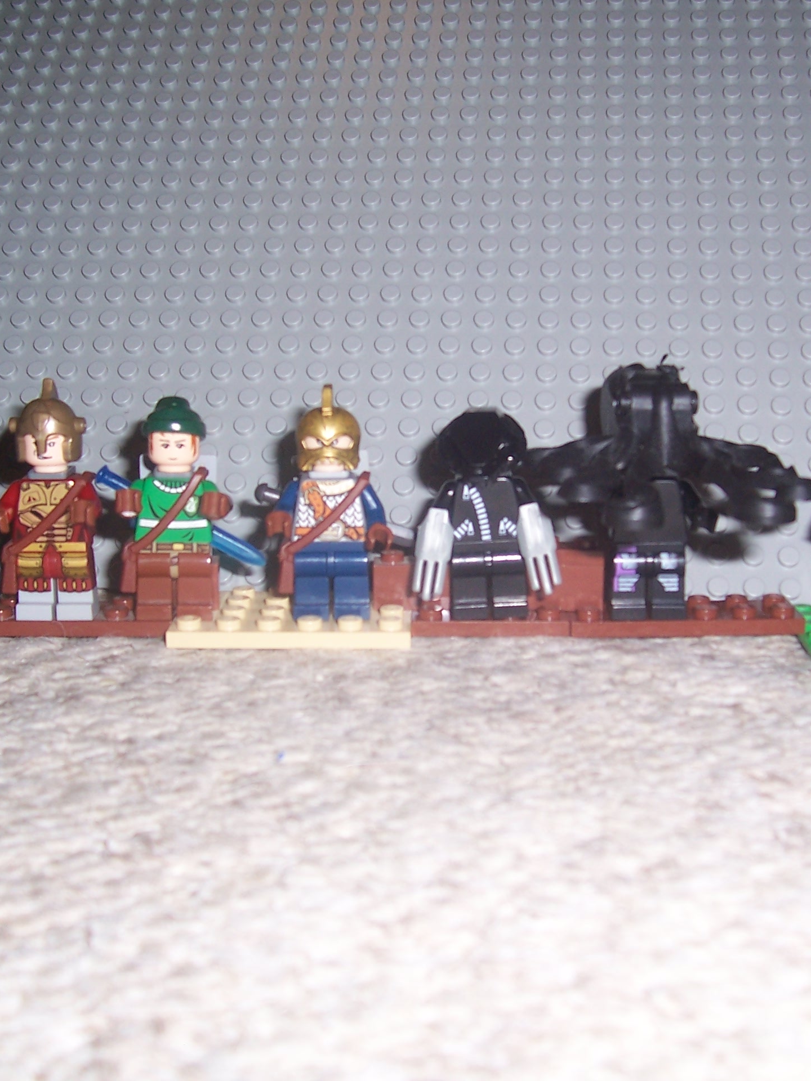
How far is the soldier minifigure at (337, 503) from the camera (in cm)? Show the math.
Endpoints: (322, 388), (367, 617)
Physical span ≈ 4.7 cm
Apparent span = √((367 - 322)² + (617 - 388)²) = 233 px
Focal length ≈ 1410 px
Depth = focal length × physical span / apparent span = 1410 × 4.7 / 233 = 28.4 cm
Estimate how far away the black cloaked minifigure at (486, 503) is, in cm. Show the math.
Endpoints: (486, 411), (486, 619)
Physical span ≈ 4.2 cm
Apparent span = 619 - 411 = 208 px
Depth = focal length × physical span / apparent span = 1410 × 4.2 / 208 = 28.5 cm
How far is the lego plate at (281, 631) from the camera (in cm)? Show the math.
Endpoints: (172, 621), (410, 621)
Physical span ≈ 5.0 cm
Apparent span = 410 - 172 = 238 px
Depth = focal length × physical span / apparent span = 1410 × 5.0 / 238 = 29.6 cm
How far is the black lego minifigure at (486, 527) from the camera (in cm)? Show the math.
Endpoints: (483, 410), (483, 619)
Physical span ≈ 4.2 cm
Apparent span = 619 - 410 = 209 px
Depth = focal length × physical span / apparent span = 1410 × 4.2 / 209 = 28.3 cm
